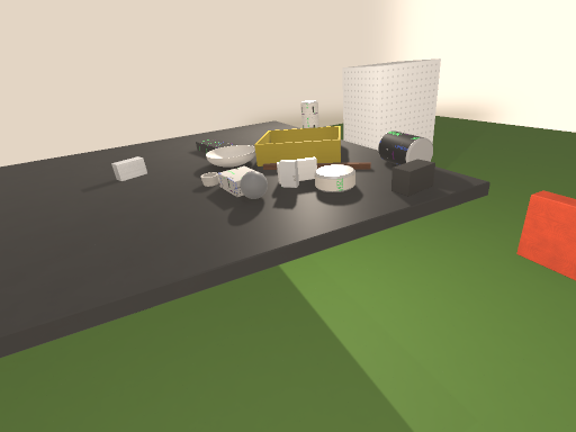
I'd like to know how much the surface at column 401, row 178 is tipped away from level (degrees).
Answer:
90°
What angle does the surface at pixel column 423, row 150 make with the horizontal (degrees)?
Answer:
90°
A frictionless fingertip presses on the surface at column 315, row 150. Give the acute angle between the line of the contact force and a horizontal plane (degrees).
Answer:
0°
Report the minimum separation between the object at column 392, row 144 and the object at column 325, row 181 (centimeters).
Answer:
12.0 cm
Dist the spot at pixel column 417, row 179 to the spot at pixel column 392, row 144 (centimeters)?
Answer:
16.9 cm
